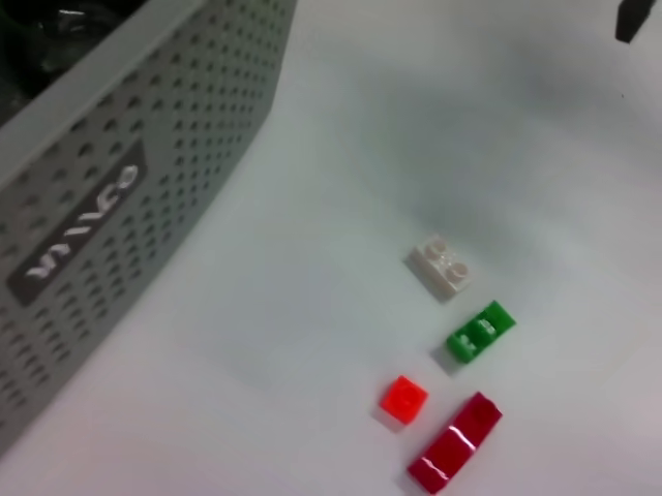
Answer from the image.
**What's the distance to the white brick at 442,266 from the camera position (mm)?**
318 millimeters

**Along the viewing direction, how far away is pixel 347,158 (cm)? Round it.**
35 centimeters

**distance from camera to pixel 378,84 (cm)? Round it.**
38 centimeters

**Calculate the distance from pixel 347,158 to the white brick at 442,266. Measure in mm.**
81 millimeters

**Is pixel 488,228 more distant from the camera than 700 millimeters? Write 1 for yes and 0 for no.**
0

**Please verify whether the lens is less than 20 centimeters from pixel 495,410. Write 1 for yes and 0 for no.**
0

